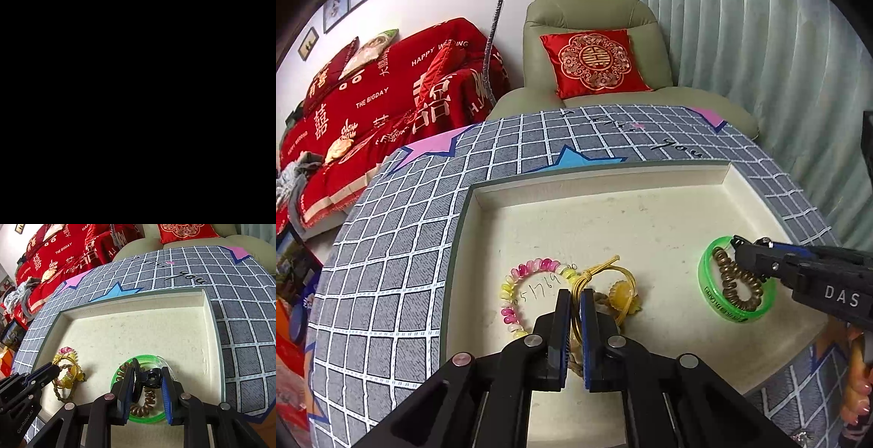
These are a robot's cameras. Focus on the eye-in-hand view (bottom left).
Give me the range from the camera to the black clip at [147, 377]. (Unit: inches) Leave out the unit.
4.6
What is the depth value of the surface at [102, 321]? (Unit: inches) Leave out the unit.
9.2
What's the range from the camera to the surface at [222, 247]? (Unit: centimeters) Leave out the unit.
28.4
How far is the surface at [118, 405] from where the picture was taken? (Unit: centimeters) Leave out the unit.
6.9
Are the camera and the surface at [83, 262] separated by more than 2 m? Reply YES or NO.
NO
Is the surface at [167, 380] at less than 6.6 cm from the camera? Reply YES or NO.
NO
